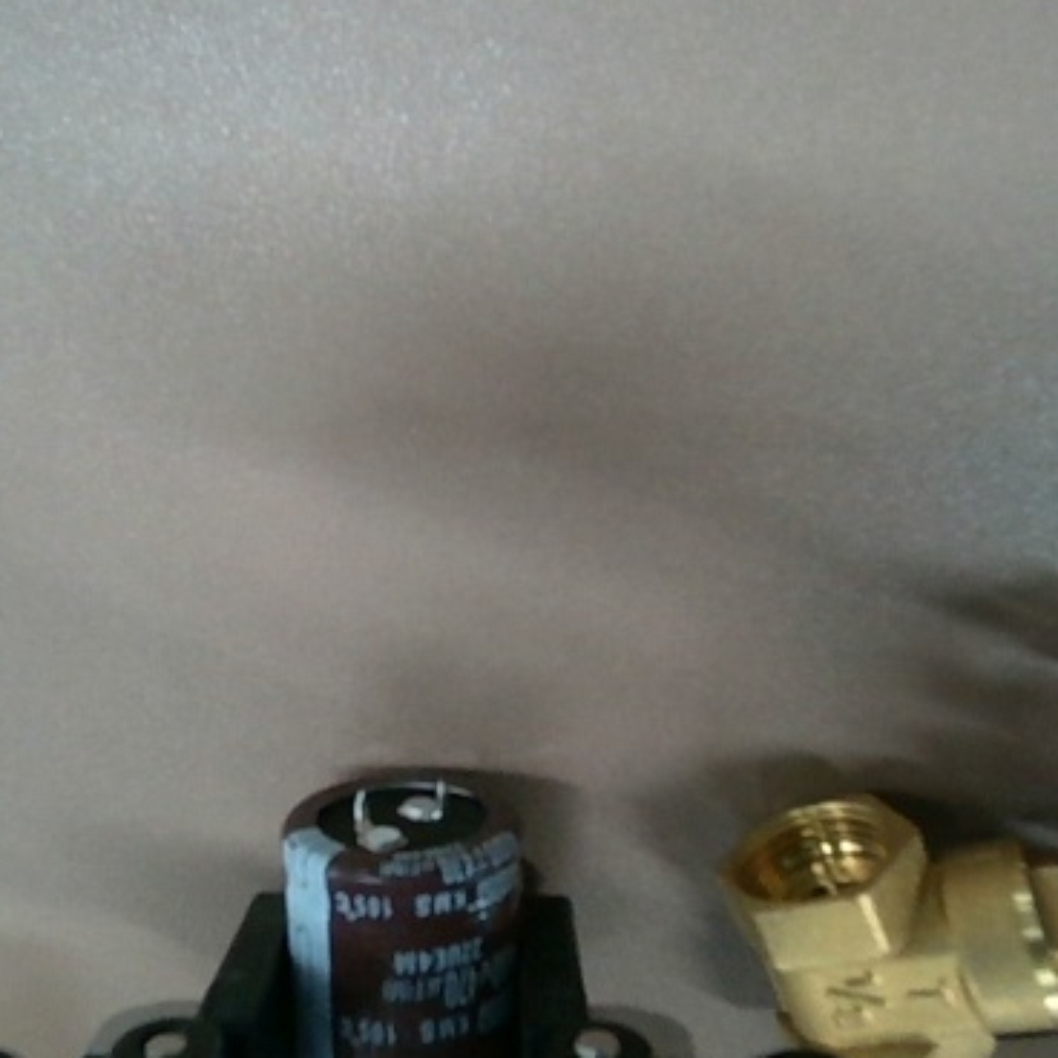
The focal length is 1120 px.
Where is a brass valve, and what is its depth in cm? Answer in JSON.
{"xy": [924, 944], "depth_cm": 13.3}
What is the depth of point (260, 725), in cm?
15.7
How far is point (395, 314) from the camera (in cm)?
14.1
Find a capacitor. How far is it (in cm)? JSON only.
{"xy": [403, 1042], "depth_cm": 13.0}
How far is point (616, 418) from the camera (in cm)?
14.2
